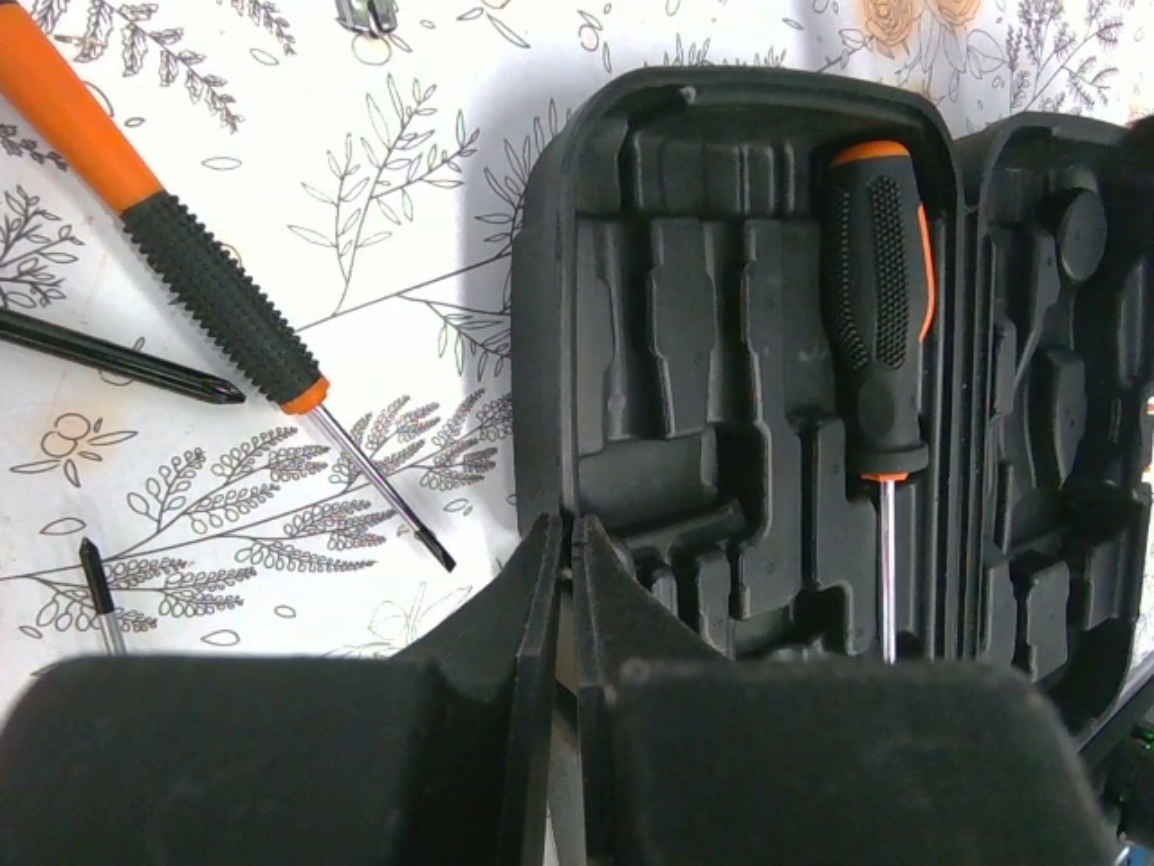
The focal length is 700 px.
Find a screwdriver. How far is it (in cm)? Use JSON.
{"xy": [42, 85], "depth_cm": 11.0}
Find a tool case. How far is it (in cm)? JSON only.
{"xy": [675, 397], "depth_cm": 17.0}
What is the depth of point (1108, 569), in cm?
30.4
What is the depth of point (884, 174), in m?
0.193
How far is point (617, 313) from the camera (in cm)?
16.2
